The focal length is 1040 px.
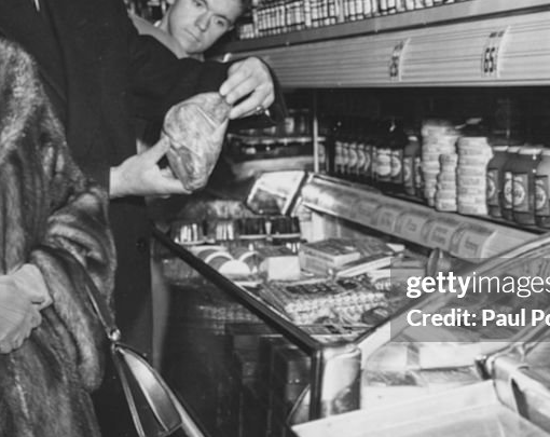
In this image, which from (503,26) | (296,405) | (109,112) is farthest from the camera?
(109,112)

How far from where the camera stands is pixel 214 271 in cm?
231

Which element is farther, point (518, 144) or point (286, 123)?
point (286, 123)

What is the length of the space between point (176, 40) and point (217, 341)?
1.33m

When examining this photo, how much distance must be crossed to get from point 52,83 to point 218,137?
434 millimetres

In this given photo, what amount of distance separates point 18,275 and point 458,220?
3.27 feet

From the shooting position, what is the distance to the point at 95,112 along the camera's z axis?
251 cm

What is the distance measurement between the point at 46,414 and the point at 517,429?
99 cm

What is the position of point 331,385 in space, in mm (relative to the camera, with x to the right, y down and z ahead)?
(69, 203, 1279)

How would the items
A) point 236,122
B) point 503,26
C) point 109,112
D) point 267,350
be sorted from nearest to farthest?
point 503,26
point 267,350
point 109,112
point 236,122

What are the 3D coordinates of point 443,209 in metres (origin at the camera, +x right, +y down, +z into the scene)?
(0.39, -0.02, 2.37)

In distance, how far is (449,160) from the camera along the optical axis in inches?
89.9

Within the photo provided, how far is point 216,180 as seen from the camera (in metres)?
3.68

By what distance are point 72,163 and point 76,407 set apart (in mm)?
462

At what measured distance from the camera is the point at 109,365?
10.1 ft

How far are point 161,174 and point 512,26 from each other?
98 centimetres

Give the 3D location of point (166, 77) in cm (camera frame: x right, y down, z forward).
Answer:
(-29, -38, 274)

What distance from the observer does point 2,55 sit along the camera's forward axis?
6.32ft

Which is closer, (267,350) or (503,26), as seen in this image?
(503,26)

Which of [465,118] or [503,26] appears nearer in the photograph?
[503,26]

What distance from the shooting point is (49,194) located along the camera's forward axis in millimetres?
1973

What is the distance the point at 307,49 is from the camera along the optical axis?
9.41 feet

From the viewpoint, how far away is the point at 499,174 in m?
2.09
